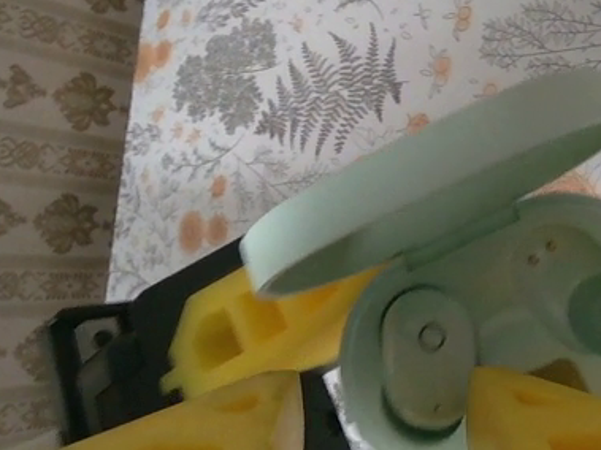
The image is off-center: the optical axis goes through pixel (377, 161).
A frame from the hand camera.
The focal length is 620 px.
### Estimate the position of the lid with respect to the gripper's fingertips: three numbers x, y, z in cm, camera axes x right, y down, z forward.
[0.6, -3.4, -1.9]

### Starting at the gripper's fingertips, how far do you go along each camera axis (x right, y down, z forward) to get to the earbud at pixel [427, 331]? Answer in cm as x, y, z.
[0.7, -0.8, 0.8]

